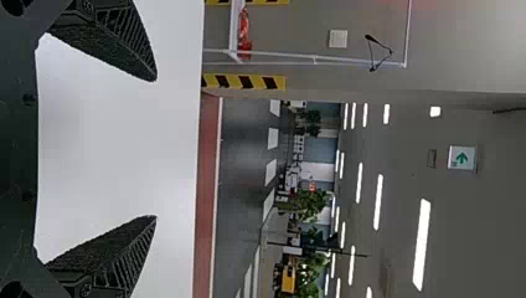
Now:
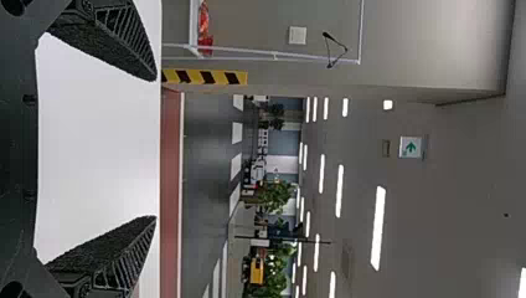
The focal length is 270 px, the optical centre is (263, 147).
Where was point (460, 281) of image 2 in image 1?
out of view
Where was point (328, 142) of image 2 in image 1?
[367, 150]
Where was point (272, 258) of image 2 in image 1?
[304, 268]
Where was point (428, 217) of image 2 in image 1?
[482, 237]
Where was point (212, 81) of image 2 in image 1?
[250, 86]
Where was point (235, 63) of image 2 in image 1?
[273, 68]
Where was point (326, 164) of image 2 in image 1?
[365, 173]
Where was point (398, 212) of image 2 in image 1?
[446, 229]
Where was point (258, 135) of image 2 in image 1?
[294, 142]
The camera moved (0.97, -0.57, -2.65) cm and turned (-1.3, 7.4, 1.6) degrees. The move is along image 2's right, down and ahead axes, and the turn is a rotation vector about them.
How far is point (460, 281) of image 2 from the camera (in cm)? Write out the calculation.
Match in image 1: out of view, so can't triangulate
Estimated depth ≈ 226.0 cm
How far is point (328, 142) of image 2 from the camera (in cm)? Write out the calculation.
Match in image 1: (367, 150)
Lens distortion: small
With the camera's turn undone = (367, 150) rotated by (1.3, -7.4, -1.6) degrees = (329, 142)
Parallax in x = 329 − 328 = 1 px, too small to triangulate
Estimated depth ≈ 814.5 cm
